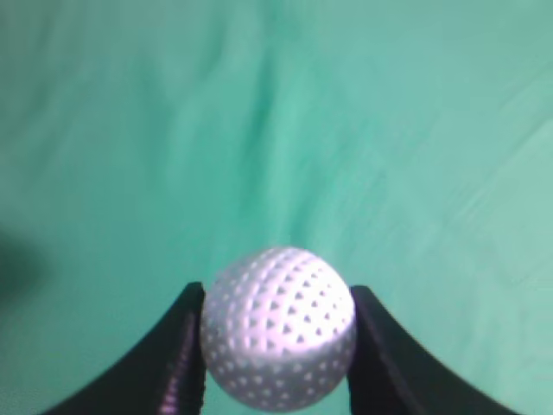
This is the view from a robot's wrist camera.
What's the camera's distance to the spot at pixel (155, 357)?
Approx. 78 mm.
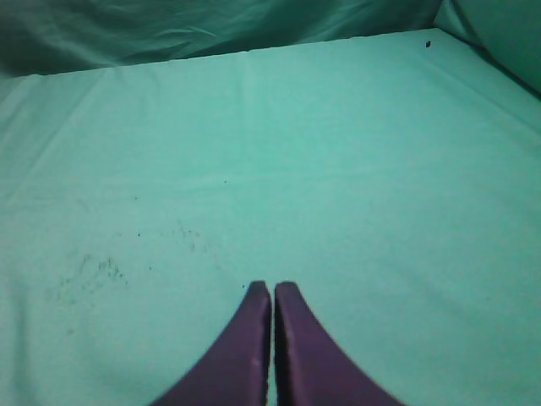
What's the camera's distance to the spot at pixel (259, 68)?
Approx. 598 mm.
